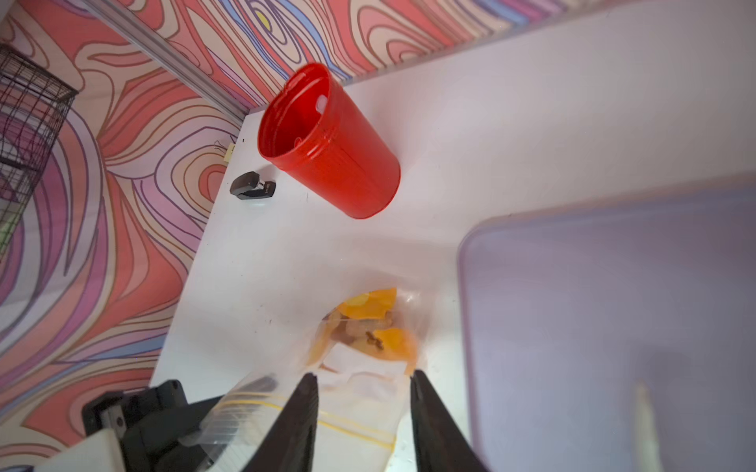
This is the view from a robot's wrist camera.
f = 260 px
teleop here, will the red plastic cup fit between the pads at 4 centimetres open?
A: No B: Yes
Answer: A
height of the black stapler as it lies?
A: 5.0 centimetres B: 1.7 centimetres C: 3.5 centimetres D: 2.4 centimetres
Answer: A
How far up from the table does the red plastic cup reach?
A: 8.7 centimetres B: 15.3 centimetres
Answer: B
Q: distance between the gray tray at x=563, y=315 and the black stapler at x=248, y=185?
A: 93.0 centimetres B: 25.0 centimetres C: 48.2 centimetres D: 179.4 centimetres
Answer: C
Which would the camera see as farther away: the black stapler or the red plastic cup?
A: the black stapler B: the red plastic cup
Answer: A
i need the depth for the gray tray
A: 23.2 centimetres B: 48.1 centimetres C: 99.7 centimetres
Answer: A
